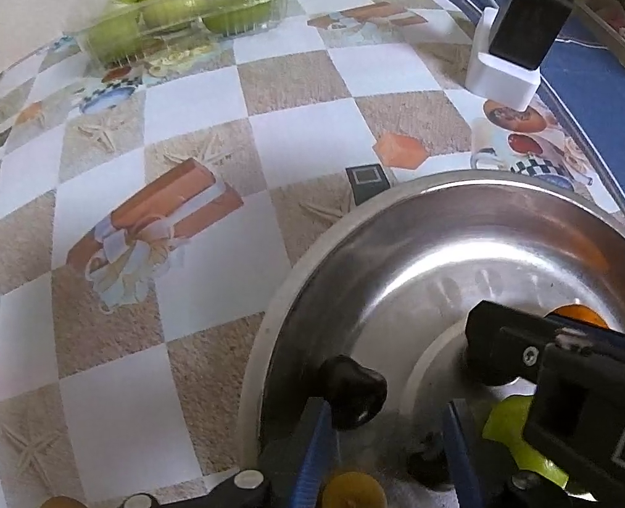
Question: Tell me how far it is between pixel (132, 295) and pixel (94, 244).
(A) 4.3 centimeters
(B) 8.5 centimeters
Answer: A

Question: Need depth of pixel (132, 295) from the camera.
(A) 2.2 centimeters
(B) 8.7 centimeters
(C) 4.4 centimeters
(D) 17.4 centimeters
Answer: D

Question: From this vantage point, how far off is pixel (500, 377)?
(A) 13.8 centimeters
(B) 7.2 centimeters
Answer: A

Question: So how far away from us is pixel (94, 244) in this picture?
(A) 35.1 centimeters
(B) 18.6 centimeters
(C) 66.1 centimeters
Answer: B

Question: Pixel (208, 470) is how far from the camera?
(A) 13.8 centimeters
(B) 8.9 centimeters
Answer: A

